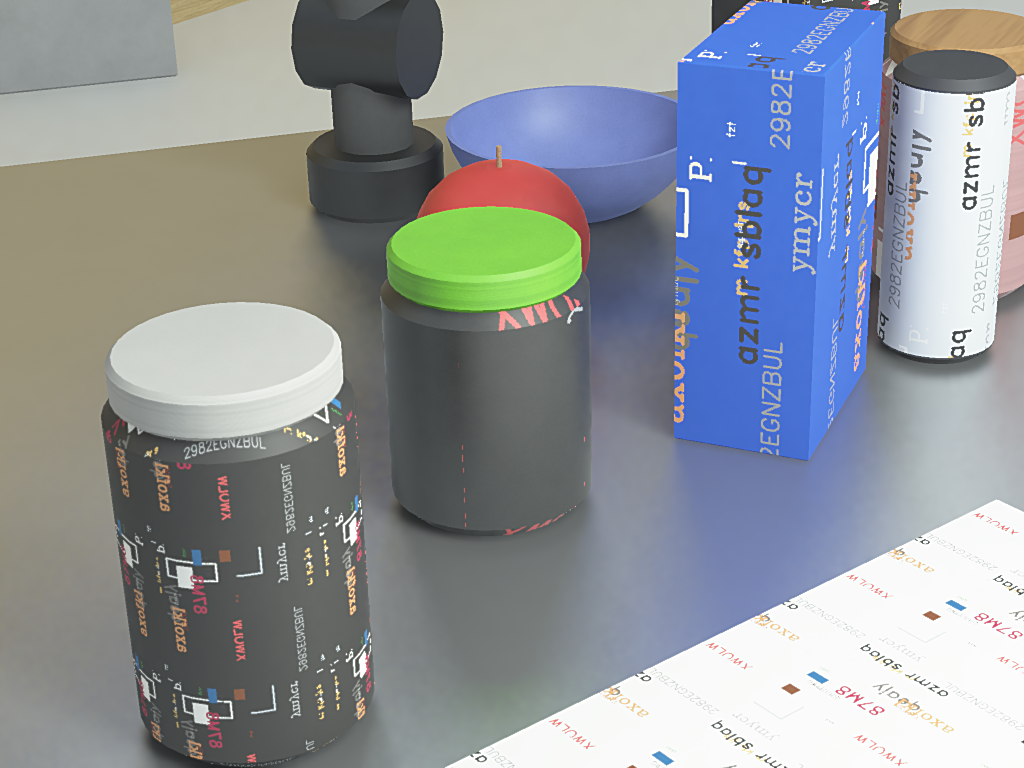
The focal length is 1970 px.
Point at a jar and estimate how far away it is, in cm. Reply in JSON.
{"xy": [488, 369], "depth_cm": 73.3}
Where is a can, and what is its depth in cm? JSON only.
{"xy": [945, 204], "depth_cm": 86.1}
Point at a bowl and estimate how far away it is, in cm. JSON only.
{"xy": [578, 140], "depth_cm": 113.5}
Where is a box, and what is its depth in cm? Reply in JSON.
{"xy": [775, 224], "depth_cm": 78.0}
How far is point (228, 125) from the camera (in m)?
3.22
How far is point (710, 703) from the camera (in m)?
0.67
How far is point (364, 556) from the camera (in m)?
0.65
